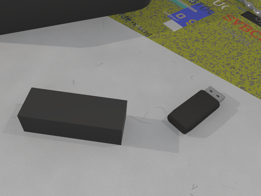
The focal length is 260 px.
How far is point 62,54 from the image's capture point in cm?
22.0

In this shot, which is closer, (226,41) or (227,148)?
(227,148)

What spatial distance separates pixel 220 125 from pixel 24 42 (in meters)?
0.174

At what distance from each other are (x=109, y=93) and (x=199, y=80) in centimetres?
7.3

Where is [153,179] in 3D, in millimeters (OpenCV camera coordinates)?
(13, 48, 153)

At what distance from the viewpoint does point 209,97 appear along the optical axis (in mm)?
188

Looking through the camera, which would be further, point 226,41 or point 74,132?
point 226,41

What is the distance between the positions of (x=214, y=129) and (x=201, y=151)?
0.021m

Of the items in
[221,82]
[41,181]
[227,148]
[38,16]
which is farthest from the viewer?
[38,16]

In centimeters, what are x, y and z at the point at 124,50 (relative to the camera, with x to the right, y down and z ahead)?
(-0.5, -4.1, 22.8)

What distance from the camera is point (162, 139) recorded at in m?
0.172

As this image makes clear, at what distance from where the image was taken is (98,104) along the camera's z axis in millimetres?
165

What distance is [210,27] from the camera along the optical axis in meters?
0.259

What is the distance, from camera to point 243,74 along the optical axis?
21.7cm

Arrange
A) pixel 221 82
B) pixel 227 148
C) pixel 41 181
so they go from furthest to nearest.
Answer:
pixel 221 82 → pixel 227 148 → pixel 41 181

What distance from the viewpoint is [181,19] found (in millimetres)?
265

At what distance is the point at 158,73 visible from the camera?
0.212m

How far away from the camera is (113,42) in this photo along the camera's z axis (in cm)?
23.3

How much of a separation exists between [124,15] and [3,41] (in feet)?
0.377

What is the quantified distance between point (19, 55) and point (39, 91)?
2.57 inches

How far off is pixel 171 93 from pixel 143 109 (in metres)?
0.028

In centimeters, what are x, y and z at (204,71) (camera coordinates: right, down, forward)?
(6.1, -2.2, 21.6)
